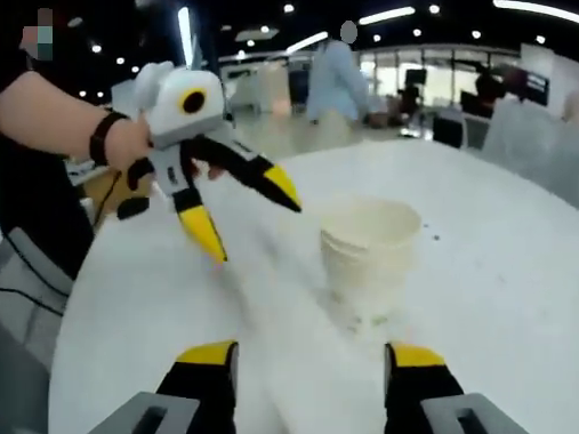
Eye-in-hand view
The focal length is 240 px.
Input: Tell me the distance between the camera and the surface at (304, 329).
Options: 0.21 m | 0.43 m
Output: 0.21 m
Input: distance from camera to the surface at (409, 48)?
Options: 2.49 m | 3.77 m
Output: 3.77 m
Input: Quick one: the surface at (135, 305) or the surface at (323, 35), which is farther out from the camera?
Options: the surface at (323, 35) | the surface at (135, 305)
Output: the surface at (323, 35)
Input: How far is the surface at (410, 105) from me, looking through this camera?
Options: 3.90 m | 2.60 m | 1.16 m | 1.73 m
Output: 3.90 m
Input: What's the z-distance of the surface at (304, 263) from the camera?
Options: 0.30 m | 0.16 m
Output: 0.30 m
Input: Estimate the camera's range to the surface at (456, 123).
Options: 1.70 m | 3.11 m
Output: 3.11 m
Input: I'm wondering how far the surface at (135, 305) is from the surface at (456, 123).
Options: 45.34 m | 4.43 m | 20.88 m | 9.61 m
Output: 4.43 m
